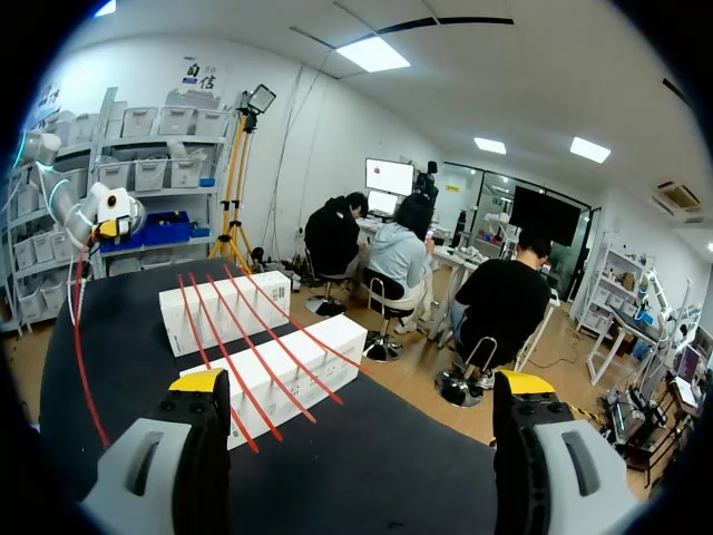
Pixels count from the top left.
please estimate depth for pixel (x=269, y=229)
1. 266 centimeters
2. 165 centimeters
=> 1
Depth difference? pixel (x=399, y=74) vs. pixel (x=181, y=159).
1. 155 centimeters
2. 90 centimeters
=> 2
Out of pixel (x=260, y=219) and the tape at pixel (x=254, y=352), which one is the farther away?
1. pixel (x=260, y=219)
2. the tape at pixel (x=254, y=352)
=> 1
Distance from camera: which is greater, pixel (x=305, y=454) or pixel (x=476, y=383)?
1. pixel (x=305, y=454)
2. pixel (x=476, y=383)
=> 2
Could you estimate how far pixel (x=312, y=161) is from the camera?
1. 159 centimeters
2. 276 centimeters
=> 2
